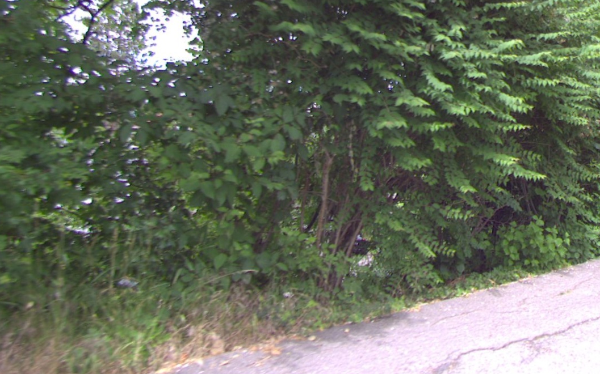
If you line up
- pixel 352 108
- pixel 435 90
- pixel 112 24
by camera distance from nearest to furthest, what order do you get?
pixel 435 90
pixel 352 108
pixel 112 24

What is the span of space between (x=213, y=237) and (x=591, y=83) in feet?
32.3

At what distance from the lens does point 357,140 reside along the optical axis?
14.9 feet

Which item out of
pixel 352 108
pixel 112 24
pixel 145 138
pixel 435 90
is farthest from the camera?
pixel 112 24

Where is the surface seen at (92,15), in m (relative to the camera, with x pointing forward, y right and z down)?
(8.27, -2.87, -2.33)

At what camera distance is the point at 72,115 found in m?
4.25

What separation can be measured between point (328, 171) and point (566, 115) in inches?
94.9

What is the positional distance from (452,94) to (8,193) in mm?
3098

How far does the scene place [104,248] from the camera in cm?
3125

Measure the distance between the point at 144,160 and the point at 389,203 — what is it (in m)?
2.62

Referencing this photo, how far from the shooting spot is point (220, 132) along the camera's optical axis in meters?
4.07

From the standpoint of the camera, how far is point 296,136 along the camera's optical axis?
459cm

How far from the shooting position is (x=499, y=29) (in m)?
4.79

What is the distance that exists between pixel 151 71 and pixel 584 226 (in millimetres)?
5079

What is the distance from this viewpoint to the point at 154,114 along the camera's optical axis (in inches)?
149

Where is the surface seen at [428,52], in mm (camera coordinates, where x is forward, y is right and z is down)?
(4432, 1046, -1049)

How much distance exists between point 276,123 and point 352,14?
3.40ft

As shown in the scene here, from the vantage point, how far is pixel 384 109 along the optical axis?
4263mm

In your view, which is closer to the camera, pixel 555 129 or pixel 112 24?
pixel 555 129

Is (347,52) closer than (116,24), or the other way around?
(347,52)

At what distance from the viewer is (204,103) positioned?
4.08 meters

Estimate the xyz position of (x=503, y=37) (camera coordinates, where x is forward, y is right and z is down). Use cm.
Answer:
(414, 157, -111)

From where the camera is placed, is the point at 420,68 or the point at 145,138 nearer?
the point at 145,138
